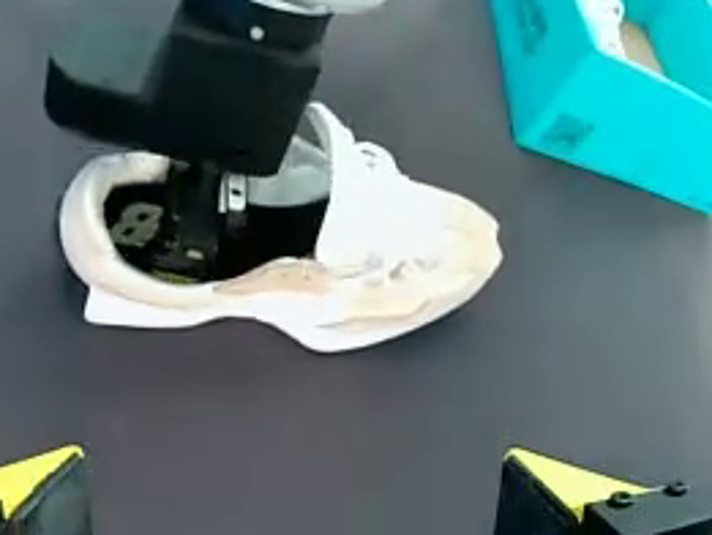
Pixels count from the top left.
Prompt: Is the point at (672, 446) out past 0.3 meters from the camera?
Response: Yes

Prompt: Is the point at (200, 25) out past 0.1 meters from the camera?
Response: Yes

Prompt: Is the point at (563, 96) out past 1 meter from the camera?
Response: No

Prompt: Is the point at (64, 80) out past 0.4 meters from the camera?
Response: No

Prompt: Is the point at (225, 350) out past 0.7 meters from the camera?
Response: No

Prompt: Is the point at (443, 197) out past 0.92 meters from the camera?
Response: No

